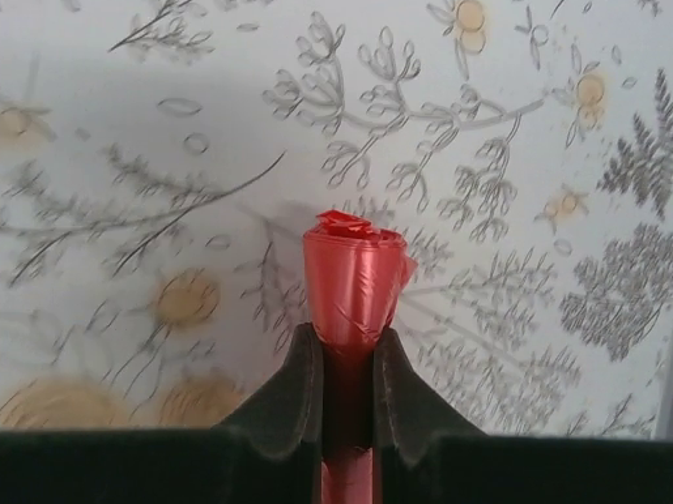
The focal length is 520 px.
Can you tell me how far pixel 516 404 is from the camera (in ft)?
0.672

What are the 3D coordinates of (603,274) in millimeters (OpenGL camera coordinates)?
(112, -10, -209)

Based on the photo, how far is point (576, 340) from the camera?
0.210 metres

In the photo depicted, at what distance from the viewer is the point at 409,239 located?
0.181m

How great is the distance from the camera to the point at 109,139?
15.0 centimetres

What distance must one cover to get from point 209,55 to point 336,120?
0.140 ft

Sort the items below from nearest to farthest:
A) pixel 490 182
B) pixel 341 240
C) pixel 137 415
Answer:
pixel 341 240 → pixel 137 415 → pixel 490 182

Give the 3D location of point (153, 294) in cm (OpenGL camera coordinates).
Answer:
(-5.6, -1.3, -15.8)

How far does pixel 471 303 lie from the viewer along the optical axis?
192mm

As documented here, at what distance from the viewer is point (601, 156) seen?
0.659 ft

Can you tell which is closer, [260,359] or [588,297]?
[260,359]

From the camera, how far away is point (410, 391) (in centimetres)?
9.6

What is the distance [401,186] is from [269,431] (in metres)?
0.117

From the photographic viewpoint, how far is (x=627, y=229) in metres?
0.210

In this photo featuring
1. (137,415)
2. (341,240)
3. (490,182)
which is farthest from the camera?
(490,182)

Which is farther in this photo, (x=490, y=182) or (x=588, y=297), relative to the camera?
(x=588, y=297)

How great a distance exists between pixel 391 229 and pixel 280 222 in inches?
1.53

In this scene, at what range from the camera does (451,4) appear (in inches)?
6.86

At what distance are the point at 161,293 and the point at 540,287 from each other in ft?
0.463

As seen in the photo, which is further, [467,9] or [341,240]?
[467,9]

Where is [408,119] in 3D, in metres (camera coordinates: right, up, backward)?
(0.024, 0.045, -0.175)

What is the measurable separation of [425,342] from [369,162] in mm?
69

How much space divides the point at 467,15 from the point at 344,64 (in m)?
0.048
